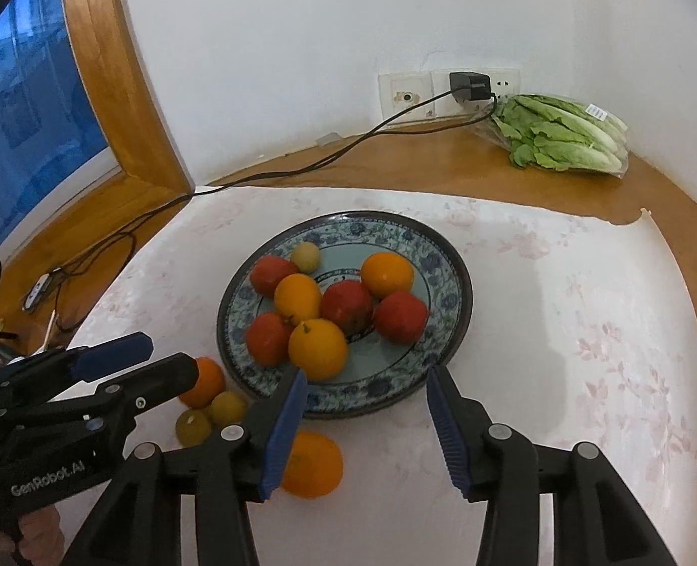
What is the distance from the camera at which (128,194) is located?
1.324 feet

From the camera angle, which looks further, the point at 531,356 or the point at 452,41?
the point at 452,41

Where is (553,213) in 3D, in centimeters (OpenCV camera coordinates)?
(20.0, -7.1, 25.0)

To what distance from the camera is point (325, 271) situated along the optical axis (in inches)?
9.46

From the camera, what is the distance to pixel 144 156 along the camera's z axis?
37.7 centimetres

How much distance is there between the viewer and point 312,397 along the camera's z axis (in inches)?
6.56

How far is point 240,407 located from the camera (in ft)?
0.537

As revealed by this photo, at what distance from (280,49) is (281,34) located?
0.97 inches

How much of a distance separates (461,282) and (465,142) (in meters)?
0.288

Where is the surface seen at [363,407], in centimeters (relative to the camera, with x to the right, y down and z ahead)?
(0.7, 6.4, 15.0)

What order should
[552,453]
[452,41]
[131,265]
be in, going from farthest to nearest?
[452,41], [131,265], [552,453]

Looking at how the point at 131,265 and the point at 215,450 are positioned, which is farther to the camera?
the point at 131,265

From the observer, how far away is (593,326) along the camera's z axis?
0.525 ft

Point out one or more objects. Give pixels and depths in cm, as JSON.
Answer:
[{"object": "black charger", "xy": [469, 86], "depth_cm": 35.3}, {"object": "blue-patterned plate", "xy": [446, 268], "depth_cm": 20.8}]

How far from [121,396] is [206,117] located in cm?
43.2

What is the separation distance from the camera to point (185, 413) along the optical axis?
158mm

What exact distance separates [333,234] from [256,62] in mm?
313

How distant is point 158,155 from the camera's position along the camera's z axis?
0.385m
